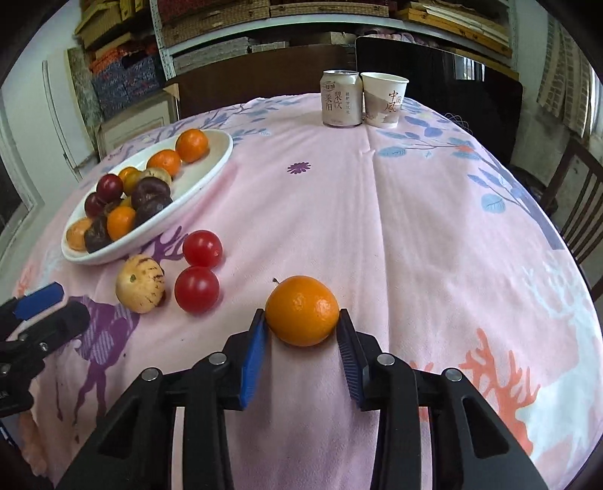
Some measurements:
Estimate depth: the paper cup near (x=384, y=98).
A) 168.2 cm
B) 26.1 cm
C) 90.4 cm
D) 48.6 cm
B)
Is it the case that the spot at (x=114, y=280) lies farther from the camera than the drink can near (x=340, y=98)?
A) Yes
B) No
B)
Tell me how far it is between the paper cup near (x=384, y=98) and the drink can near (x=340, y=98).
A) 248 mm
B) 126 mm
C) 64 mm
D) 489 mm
C)
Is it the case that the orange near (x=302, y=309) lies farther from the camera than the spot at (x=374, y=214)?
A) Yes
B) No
B)
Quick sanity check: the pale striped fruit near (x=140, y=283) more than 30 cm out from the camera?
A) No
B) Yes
A)
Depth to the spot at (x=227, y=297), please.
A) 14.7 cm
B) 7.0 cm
A)
